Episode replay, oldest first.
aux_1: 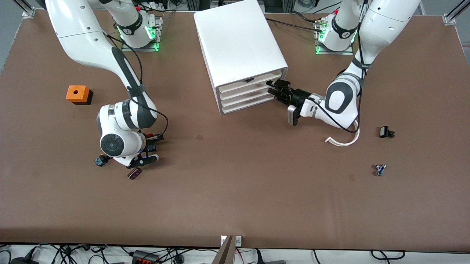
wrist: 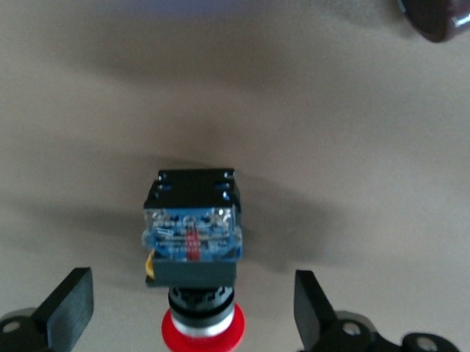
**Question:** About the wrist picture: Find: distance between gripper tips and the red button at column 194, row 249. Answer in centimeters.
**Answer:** 4.2 cm

